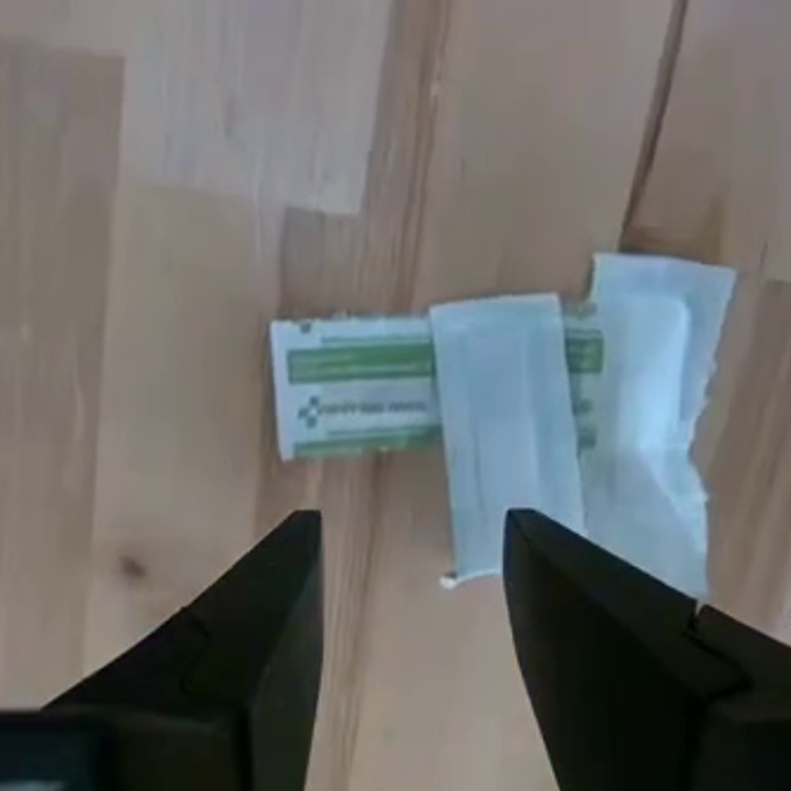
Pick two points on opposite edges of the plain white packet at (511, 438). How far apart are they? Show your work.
Actual size ≈ 2.2 cm
Opposite edges: (445, 442), (575, 436)
Size in the image = √((575 - 445)² + (442 - 436)²) = 130 px
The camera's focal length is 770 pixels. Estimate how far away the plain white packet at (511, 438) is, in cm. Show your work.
Depth = focal length · actual size / size in the image = 770 · 2.2 / 130 = 13.0 cm
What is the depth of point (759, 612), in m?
0.143
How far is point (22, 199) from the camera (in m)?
0.138
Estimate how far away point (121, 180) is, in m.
0.136
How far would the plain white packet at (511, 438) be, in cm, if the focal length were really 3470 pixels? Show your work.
Depth = focal length · actual size / size in the image = 3470 · 2.2 / 130 = 58.7 cm
